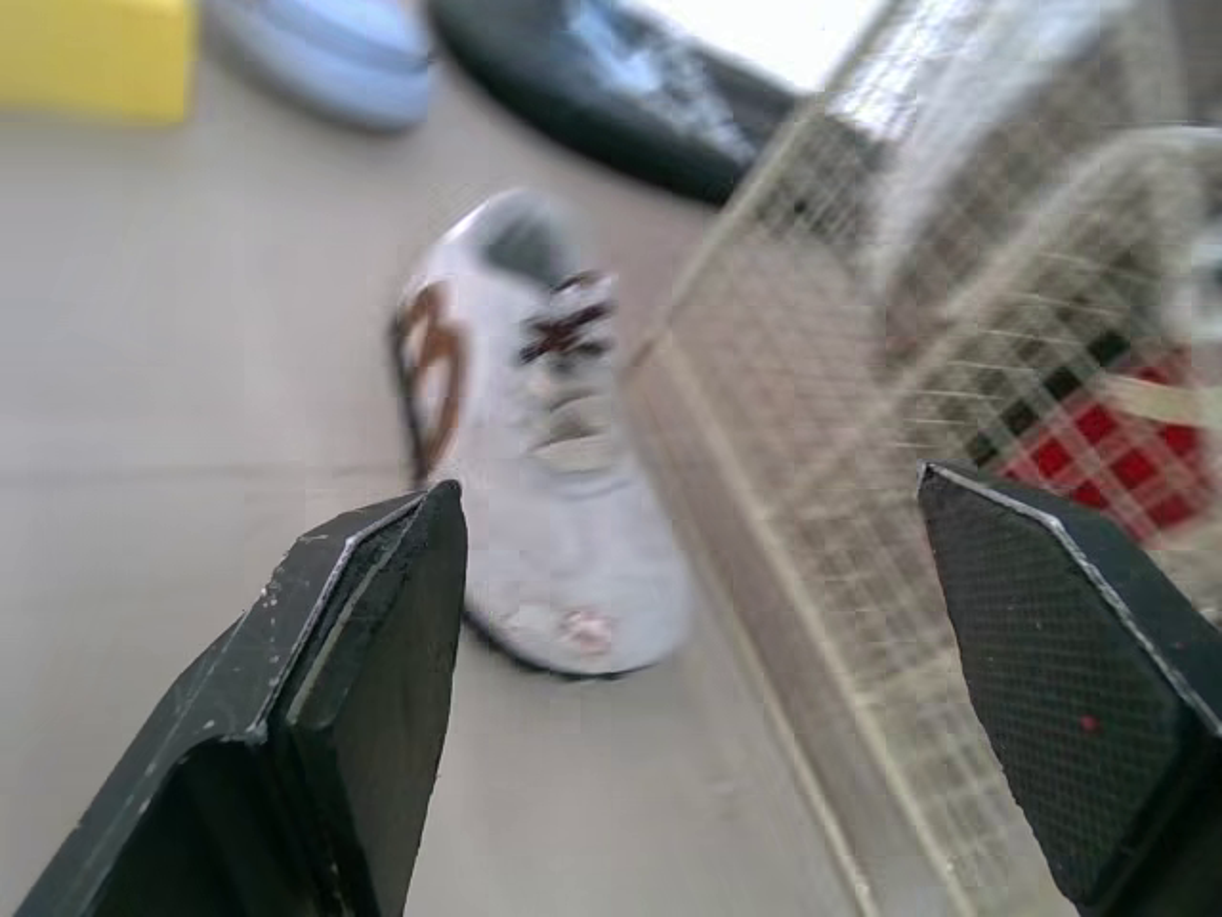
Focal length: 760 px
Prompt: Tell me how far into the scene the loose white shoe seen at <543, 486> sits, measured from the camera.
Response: In this image, the depth of the loose white shoe seen at <543, 486> is roughly 9.9 inches.

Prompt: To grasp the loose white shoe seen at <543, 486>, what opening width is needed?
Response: The breadth of the loose white shoe seen at <543, 486> is about 2.9 inches.

